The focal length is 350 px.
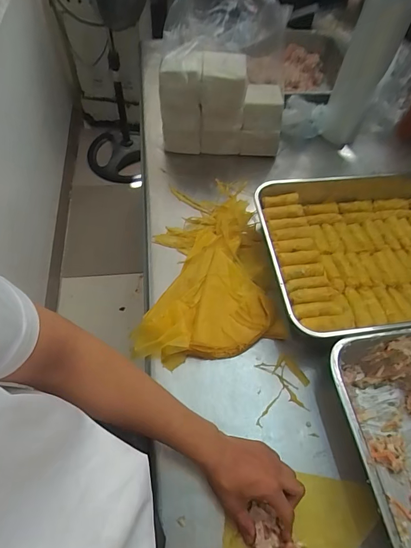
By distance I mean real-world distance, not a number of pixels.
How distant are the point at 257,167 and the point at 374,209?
0.958 ft

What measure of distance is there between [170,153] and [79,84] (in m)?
1.630

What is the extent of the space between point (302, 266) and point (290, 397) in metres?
0.224

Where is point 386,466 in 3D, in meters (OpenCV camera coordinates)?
(0.260, 0.277, 0.505)

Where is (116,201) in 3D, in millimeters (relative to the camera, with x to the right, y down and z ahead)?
(-548, -448, 2170)

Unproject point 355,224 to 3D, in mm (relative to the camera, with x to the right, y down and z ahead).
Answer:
(318, -105, 741)

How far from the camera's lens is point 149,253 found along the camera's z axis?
72.0cm

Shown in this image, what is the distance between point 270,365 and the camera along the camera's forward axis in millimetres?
591

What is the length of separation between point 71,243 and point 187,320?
6.558ft

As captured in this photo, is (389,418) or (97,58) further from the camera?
(97,58)

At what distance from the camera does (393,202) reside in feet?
2.551

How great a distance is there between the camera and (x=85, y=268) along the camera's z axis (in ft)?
7.959

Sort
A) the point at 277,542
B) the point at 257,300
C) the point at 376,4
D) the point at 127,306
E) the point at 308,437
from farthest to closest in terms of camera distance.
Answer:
the point at 127,306 → the point at 376,4 → the point at 257,300 → the point at 308,437 → the point at 277,542

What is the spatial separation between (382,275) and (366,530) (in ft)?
1.344

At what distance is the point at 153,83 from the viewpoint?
1089 millimetres

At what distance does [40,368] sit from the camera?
1.097 feet

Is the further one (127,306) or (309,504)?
(127,306)

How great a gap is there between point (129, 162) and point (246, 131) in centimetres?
142.1

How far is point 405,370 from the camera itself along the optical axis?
54.6 cm

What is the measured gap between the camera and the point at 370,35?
2.574 ft

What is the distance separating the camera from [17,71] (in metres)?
1.427

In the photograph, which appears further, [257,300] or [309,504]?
[257,300]

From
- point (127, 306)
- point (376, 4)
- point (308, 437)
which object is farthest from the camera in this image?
point (127, 306)
